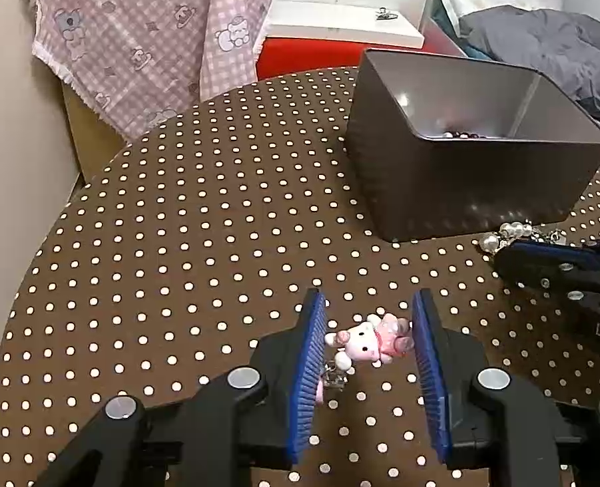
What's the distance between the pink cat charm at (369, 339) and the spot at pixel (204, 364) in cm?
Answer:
7.3
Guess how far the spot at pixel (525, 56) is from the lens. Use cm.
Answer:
105.6
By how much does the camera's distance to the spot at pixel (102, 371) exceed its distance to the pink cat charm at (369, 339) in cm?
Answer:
2.6
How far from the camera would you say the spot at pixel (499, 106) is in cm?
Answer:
26.2
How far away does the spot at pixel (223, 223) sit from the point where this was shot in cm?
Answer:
21.2
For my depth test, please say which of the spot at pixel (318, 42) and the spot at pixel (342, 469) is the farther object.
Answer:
spot at pixel (318, 42)
